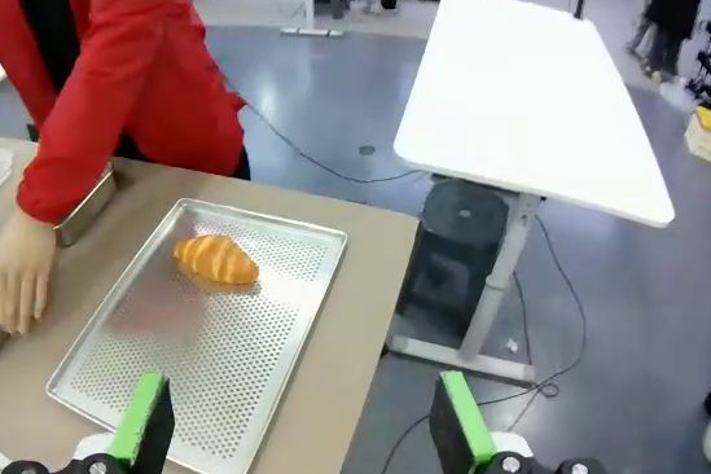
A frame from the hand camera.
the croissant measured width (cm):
7.2
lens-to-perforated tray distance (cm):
59.0
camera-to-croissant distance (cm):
66.1
